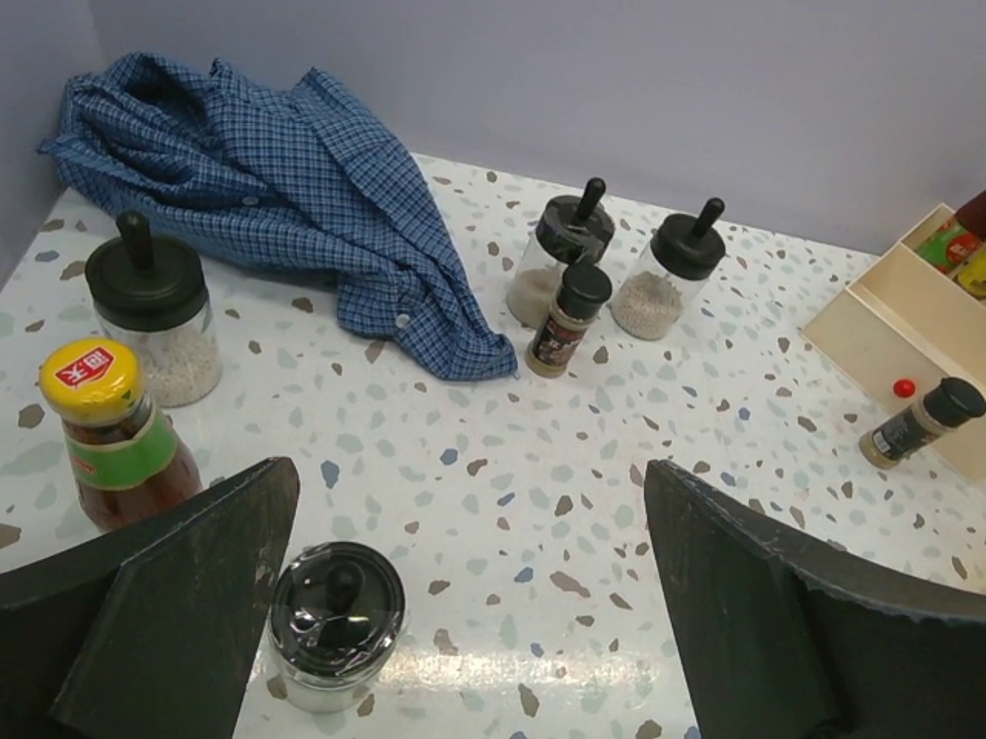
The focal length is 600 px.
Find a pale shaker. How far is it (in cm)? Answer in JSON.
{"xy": [922, 419], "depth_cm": 52.9}
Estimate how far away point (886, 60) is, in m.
0.630
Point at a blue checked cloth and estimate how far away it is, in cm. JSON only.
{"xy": [293, 185], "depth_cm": 49.0}
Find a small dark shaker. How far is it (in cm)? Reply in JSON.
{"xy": [567, 316], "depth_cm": 47.3}
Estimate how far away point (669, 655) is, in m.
0.417
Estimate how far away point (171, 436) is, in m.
0.277
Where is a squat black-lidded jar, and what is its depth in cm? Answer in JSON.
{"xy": [336, 624], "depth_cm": 26.6}
